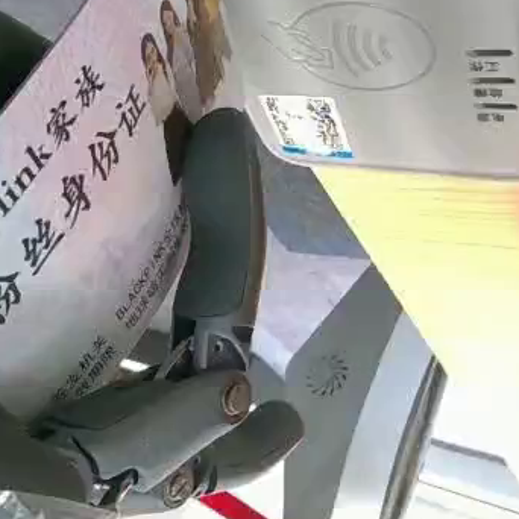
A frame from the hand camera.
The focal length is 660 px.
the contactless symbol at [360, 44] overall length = 1.5 inches
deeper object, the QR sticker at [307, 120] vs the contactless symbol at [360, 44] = The QR sticker
